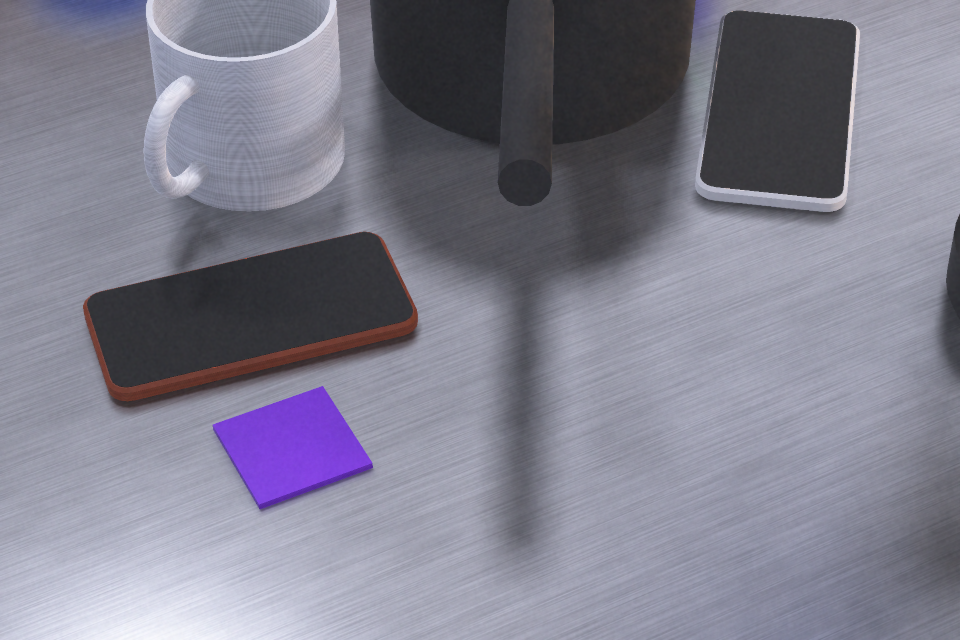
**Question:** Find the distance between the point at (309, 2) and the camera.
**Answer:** Around 1084 mm

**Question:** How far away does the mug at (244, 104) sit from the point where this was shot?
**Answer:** Around 1034 mm

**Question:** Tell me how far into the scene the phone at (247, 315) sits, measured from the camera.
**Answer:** Around 1013 mm

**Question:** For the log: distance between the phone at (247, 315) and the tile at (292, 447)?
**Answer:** Around 81 mm

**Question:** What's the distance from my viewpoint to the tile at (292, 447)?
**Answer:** Around 960 mm

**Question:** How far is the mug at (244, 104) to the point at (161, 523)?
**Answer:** Around 211 mm

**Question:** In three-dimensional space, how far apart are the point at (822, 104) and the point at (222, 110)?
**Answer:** Around 302 mm

